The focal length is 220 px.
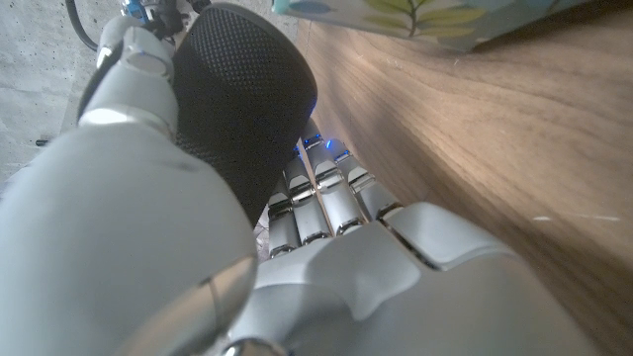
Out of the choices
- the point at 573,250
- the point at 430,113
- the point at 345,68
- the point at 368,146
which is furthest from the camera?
the point at 345,68

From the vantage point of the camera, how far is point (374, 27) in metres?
0.103

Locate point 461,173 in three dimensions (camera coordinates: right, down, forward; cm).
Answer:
(8.8, -0.5, 13.1)

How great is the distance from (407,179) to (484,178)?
60mm

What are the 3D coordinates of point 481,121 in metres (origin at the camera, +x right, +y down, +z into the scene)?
(0.092, -0.031, 0.121)

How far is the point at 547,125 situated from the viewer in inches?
3.66

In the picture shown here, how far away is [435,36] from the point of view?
105 millimetres

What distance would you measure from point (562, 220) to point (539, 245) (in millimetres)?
13

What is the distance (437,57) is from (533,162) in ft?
0.299

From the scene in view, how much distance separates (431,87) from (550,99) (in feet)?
0.238

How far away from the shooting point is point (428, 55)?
0.161m

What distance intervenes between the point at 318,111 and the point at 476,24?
0.362 meters

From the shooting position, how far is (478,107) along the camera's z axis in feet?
0.402

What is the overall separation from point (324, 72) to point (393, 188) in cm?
29.8

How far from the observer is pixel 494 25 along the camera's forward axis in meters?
0.093

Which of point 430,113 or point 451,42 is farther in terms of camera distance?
point 430,113

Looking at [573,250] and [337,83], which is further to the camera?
[337,83]

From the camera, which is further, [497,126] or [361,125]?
[361,125]

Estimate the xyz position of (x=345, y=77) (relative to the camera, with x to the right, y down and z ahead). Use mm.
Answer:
(48, -137, 313)

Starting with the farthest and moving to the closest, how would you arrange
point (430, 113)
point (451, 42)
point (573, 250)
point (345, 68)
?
point (345, 68) > point (430, 113) > point (451, 42) > point (573, 250)

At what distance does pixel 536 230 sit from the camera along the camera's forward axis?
95 millimetres

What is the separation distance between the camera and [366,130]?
246mm

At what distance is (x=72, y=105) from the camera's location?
2.380 feet
